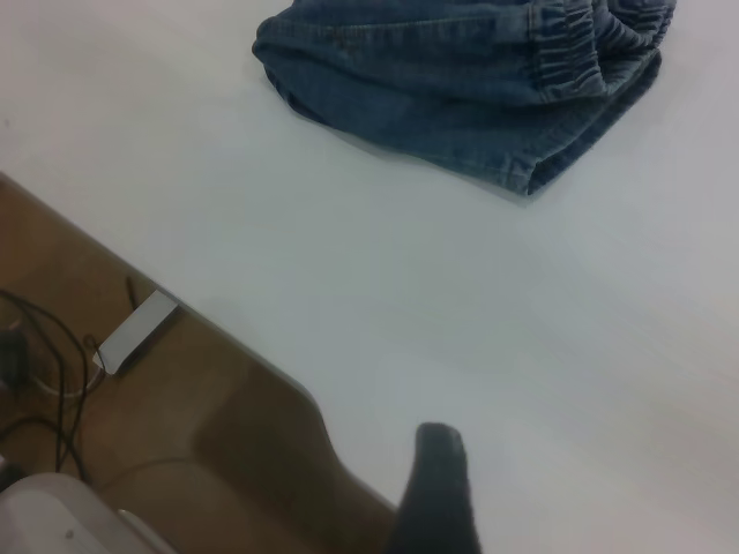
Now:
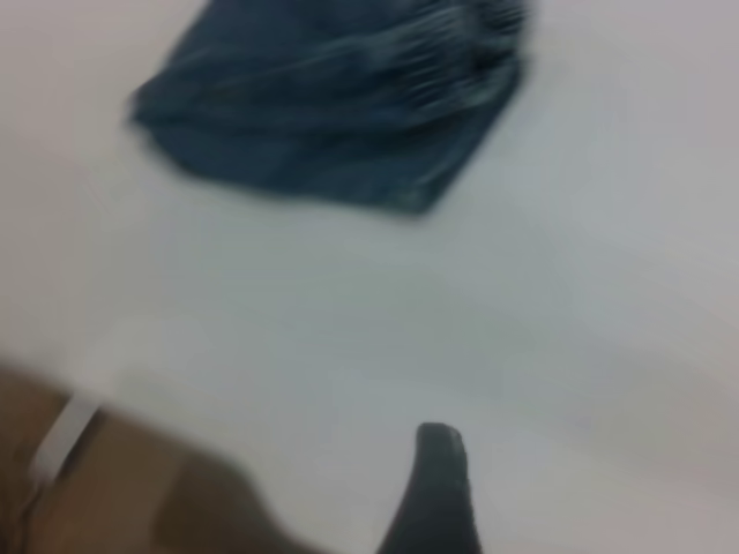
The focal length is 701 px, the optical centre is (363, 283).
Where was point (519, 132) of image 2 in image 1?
[640, 132]
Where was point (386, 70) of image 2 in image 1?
[518, 43]
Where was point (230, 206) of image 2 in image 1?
[332, 151]
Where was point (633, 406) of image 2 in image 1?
[706, 431]
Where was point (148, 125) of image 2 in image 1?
[268, 58]
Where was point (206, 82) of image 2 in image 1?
[334, 24]
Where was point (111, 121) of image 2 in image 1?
[233, 49]
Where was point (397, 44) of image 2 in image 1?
[536, 17]
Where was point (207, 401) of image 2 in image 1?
[276, 334]
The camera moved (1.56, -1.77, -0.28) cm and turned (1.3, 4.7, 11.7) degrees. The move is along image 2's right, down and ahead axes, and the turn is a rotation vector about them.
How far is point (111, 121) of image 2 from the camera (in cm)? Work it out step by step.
Same point in image 1: (233, 49)
Lens distortion: small
Corrected for the turn = (233, 49) rotated by (-1.3, -4.7, -11.7) degrees = (130, 99)
Parallax in y = 99 - 121 = -22 px
Pixels from centre = 99 - 283 = -184 px
Depth = (focal length × move down - pixels from centre × move ahead) / parallax = (701 × (-1.77) - (-184) × (-0.28)) / (-22) = (-1240.77 - 51.52) / (-22) = -1292.29 / (-22) = 58.7 cm
